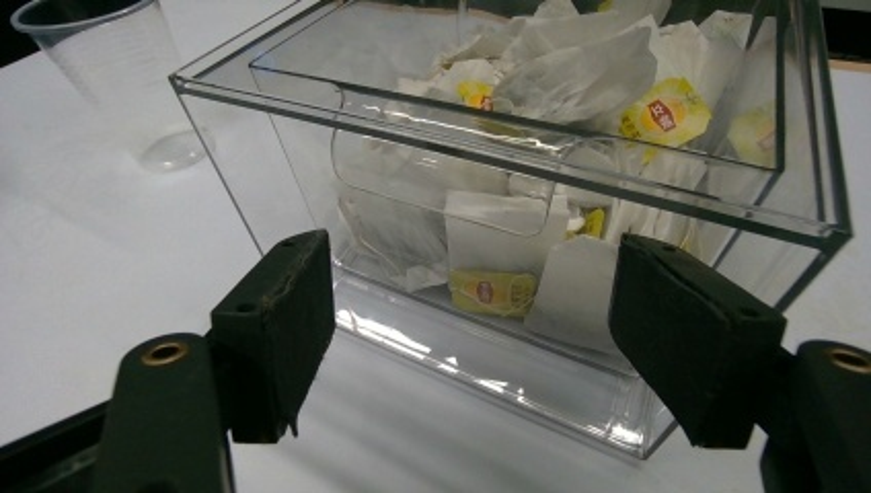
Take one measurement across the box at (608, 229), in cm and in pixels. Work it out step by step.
Real span ~ 16.3 cm
Edges: (249, 229), (849, 229)
Span in pixels = 849 - 249 = 600 px
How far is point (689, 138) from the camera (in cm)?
17.0
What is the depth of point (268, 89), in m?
0.14
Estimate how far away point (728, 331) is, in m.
0.07
